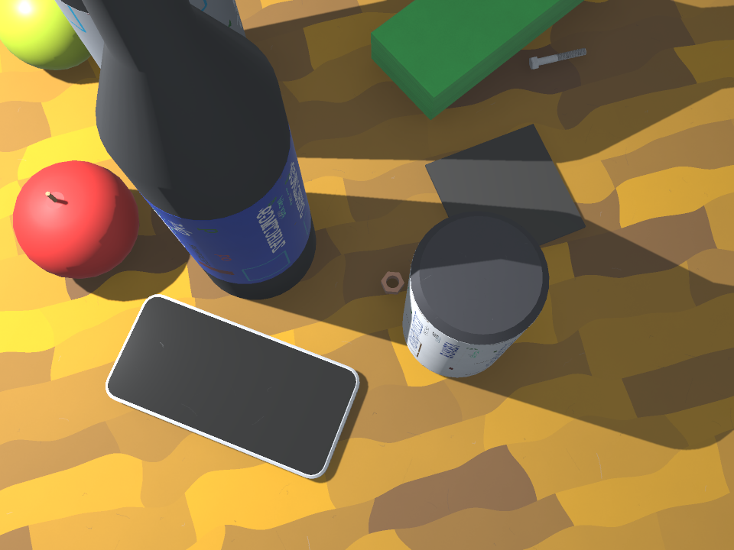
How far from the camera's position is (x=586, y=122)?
50.5cm

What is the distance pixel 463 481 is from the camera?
44.3cm

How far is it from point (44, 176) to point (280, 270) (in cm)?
14.7

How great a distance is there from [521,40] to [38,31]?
0.313m

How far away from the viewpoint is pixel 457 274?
351mm

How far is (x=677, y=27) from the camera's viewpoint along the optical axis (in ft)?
1.719

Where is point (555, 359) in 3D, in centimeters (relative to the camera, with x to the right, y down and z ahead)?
(11.7, 5.2, 46.2)

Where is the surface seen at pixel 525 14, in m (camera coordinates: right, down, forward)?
(0.104, -0.171, 0.491)

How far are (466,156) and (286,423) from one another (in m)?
0.210

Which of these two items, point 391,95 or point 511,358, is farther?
point 391,95

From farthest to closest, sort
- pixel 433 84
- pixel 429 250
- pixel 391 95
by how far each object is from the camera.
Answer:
pixel 391 95, pixel 433 84, pixel 429 250

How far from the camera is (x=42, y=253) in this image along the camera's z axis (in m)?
0.429

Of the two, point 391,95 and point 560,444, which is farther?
point 391,95

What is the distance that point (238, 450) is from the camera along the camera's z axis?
44.4cm

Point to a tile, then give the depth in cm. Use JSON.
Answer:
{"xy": [508, 184], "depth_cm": 49.1}

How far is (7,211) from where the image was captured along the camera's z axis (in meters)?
0.493

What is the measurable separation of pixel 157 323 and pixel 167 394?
45 mm

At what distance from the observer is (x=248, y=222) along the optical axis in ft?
1.137

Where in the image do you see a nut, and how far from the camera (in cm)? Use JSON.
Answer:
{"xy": [395, 276], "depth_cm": 47.2}
